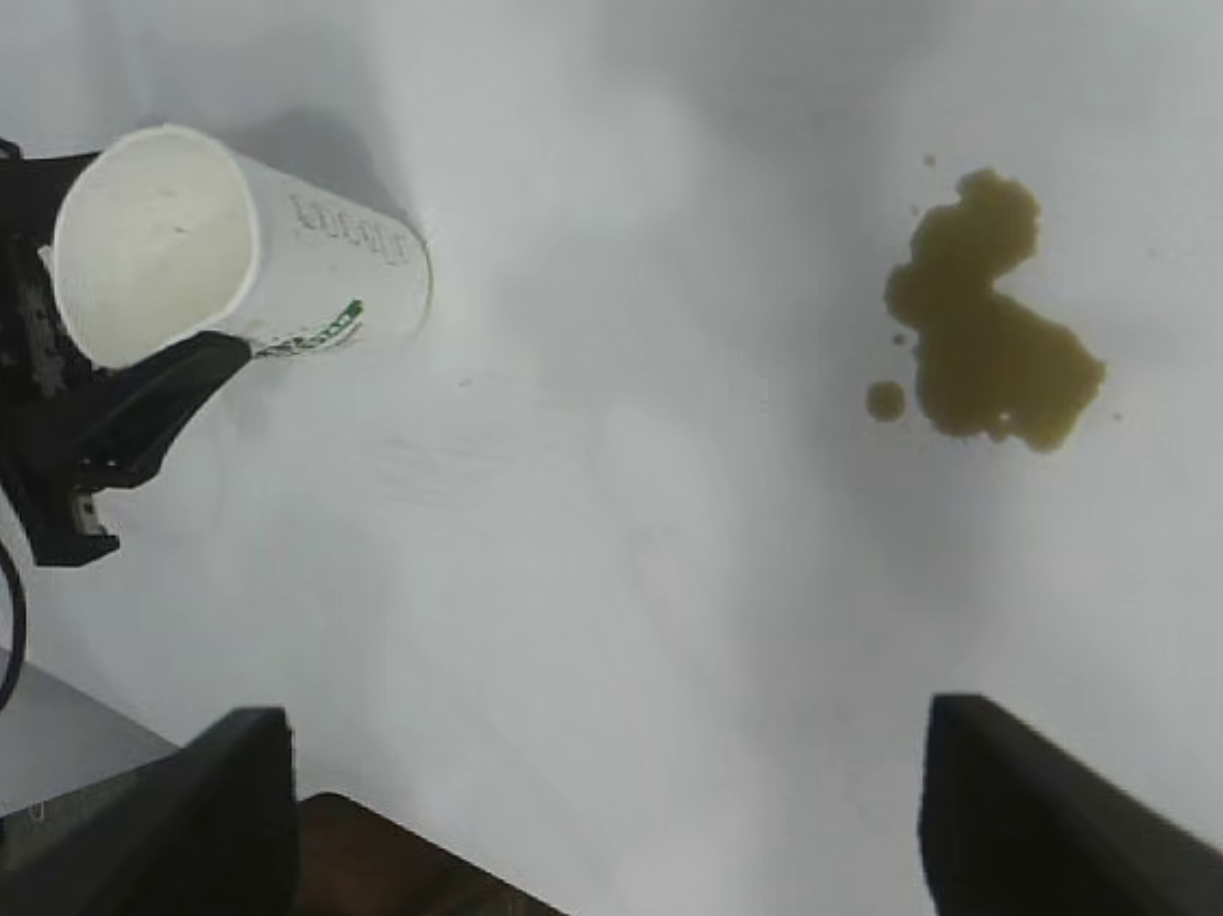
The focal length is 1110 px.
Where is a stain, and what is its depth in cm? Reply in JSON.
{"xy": [982, 325], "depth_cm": 30.1}
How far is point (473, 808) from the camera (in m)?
0.45
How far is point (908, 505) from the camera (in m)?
0.32
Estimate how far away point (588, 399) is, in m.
0.39
